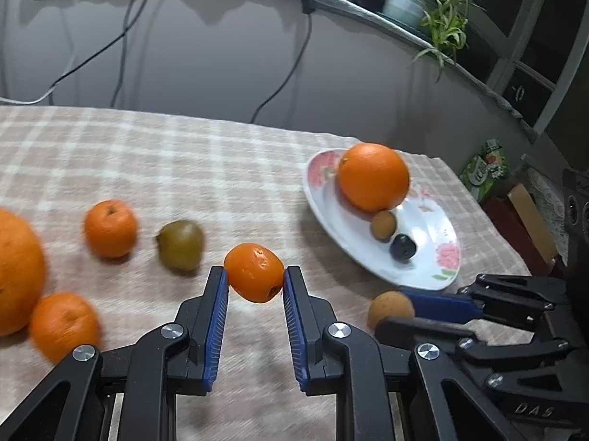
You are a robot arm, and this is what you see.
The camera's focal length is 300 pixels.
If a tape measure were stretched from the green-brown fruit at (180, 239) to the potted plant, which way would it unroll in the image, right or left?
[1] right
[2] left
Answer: 1
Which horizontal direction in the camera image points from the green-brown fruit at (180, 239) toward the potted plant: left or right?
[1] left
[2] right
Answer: 2
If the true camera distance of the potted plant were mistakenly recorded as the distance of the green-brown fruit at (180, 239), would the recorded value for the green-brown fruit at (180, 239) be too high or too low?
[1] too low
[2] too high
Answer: 2
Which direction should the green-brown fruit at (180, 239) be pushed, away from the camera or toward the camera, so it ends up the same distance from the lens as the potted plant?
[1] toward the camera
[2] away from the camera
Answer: 2
